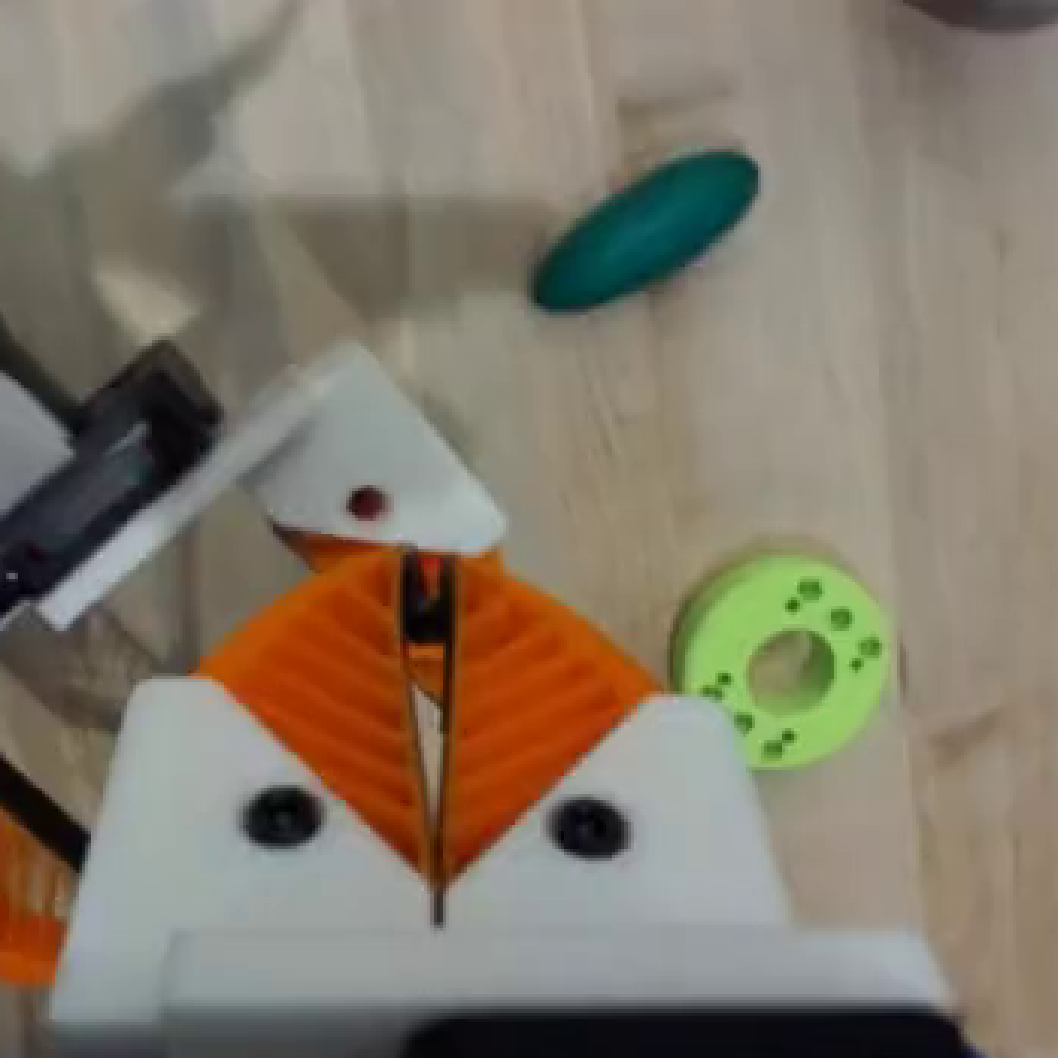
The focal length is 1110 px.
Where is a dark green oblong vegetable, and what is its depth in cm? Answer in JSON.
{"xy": [644, 234], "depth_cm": 38.7}
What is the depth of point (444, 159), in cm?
40.0
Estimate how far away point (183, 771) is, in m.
0.14
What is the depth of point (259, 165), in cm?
39.2
